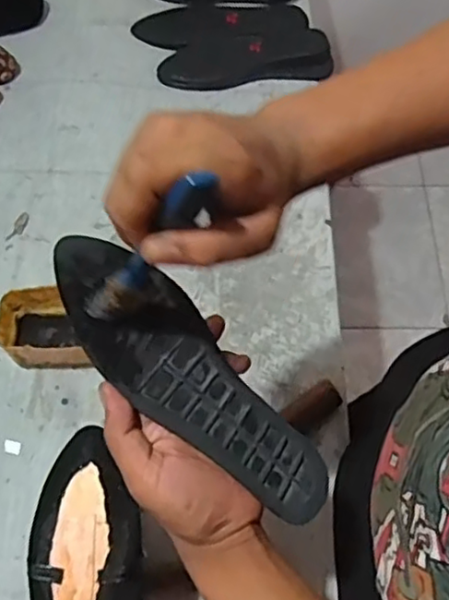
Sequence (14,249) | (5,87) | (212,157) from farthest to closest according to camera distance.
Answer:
1. (5,87)
2. (14,249)
3. (212,157)

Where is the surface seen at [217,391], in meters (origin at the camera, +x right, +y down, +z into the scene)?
(-0.005, 0.060, 0.431)

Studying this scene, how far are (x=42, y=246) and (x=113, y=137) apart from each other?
18.0 centimetres

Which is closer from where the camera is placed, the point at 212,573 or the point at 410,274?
the point at 212,573

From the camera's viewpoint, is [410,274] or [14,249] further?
[410,274]

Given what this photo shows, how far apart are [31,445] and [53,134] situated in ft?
1.357

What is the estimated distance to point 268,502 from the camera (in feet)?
1.390

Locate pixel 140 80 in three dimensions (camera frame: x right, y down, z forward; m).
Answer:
(-0.120, -0.314, 0.898)

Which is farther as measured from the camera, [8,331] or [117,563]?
[8,331]

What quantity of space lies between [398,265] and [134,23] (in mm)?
998

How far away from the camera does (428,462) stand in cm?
37.2

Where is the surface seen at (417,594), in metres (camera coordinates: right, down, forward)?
(0.104, 0.158, 0.363)

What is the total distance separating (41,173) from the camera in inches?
32.77

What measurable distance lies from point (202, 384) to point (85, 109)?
57.0cm

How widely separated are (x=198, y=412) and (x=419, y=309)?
1319 mm

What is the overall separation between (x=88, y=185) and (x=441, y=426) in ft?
1.936

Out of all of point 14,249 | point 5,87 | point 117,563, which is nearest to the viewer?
point 117,563

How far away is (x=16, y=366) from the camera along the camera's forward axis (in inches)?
28.76

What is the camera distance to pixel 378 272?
166.5 centimetres

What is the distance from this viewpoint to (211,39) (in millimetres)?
910

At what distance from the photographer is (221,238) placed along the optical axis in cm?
30.6

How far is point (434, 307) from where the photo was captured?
1.653 meters

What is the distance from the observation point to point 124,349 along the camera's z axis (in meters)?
0.413
